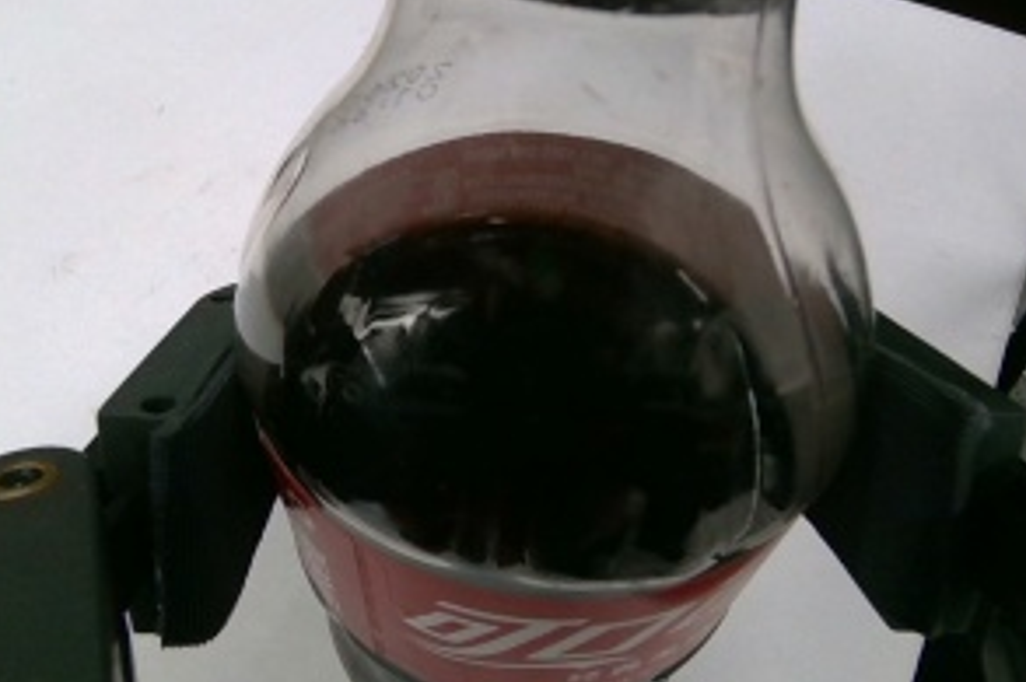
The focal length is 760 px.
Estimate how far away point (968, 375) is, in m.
0.08
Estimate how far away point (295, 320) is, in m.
0.08
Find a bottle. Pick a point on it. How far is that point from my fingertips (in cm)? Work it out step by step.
Where the fingertips would meet: pixel (537, 335), depth ~ 11.2 cm
Bottle: pixel (555, 306), depth ~ 6.7 cm
Forward = object depth - fingertip depth = 6.7 - 11.2 = -4.5 cm
Right of the fingertips ~ -0.2 cm
Down from the fingertips ~ -0.3 cm
Total distance = sqrt(forward**2 + right**2 + down**2) = sqrt((-4.5)**2 + (-0.2)**2 + (-0.3)**2) = 4.5 cm
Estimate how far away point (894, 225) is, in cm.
29.2
